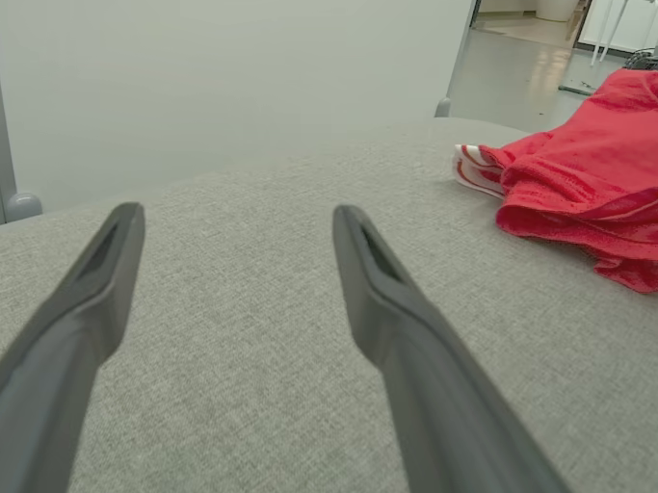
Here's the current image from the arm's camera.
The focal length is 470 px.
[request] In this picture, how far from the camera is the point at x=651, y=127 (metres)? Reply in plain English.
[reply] About 0.362 meters.
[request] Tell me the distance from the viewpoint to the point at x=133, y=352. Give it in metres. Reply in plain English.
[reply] The point at x=133, y=352 sits about 0.185 meters away.
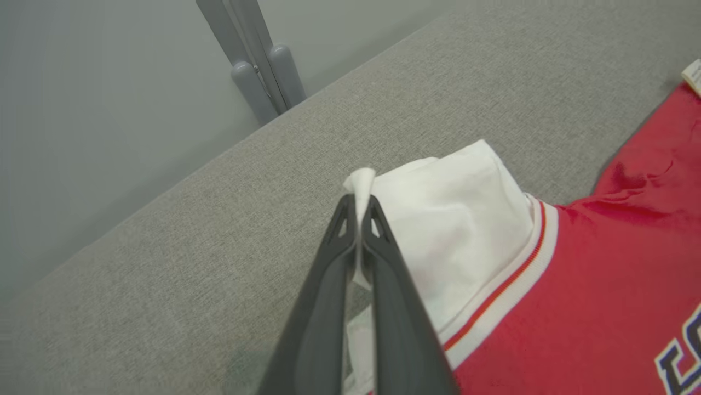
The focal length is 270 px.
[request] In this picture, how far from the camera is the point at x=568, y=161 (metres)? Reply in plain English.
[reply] About 0.182 meters.
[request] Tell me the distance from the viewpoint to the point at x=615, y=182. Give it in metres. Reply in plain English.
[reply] The point at x=615, y=182 sits about 0.163 meters away.
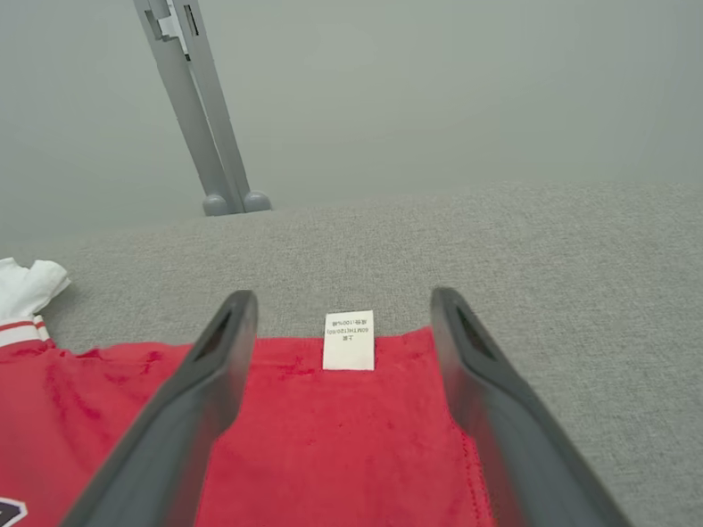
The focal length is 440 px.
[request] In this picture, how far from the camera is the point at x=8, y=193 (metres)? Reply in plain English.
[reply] About 0.696 meters.
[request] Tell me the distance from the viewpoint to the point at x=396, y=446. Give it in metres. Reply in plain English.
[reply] The point at x=396, y=446 sits about 0.192 meters away.
